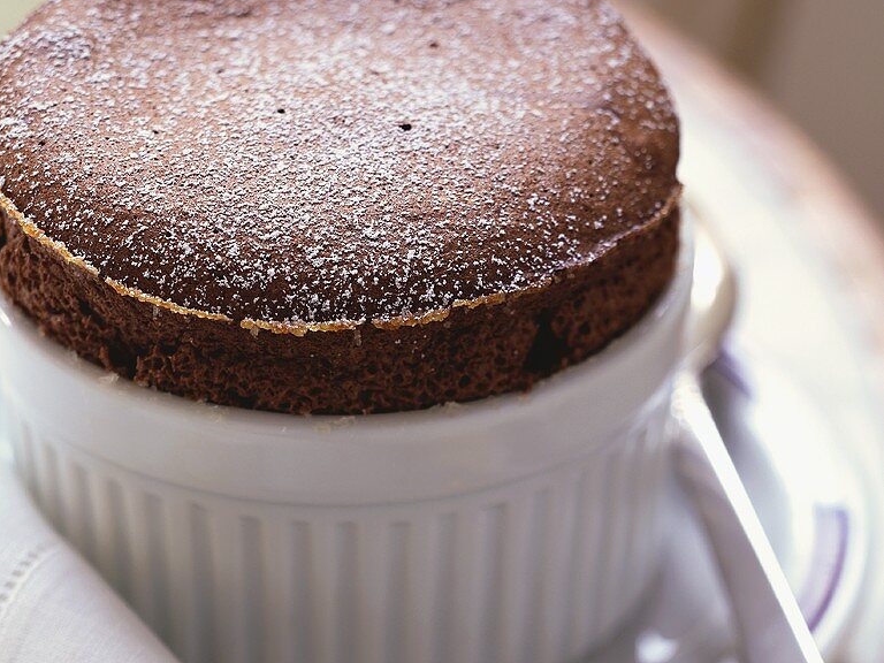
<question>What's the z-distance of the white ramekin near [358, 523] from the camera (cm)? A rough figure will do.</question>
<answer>31 centimetres, roughly.</answer>
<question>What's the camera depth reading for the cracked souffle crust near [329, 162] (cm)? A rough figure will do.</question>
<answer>30 centimetres, roughly.</answer>
